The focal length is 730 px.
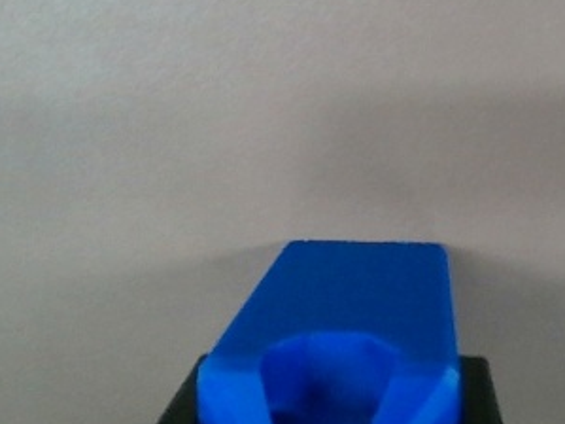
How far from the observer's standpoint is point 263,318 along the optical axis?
0.159m

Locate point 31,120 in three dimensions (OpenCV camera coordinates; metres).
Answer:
(-0.071, -0.027, 0.219)

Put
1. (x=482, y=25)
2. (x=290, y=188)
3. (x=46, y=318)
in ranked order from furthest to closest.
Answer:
(x=46, y=318)
(x=290, y=188)
(x=482, y=25)

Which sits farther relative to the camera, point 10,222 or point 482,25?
point 10,222

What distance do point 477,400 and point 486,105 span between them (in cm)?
9.1

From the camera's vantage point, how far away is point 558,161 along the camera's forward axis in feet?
0.634

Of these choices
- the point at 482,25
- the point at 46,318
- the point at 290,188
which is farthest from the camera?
the point at 46,318

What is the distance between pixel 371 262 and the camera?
0.193m

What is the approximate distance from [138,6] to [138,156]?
42 mm

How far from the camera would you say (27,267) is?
23.0 cm

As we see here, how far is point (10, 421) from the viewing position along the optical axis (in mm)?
242

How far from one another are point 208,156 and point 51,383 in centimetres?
8.5

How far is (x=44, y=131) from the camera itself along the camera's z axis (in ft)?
0.719

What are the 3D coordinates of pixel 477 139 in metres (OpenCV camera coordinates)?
(0.054, -0.020, 0.196)

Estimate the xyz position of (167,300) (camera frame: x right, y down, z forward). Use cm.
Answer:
(-3.3, 2.5, 22.4)

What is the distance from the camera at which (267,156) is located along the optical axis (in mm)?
209

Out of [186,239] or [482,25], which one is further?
[186,239]

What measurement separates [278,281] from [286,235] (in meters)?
0.033

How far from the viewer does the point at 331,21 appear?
0.197m

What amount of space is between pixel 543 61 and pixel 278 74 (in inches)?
2.88

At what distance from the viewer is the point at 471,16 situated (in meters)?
0.189

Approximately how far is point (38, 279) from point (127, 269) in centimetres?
2.7

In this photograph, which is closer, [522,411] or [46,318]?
[522,411]
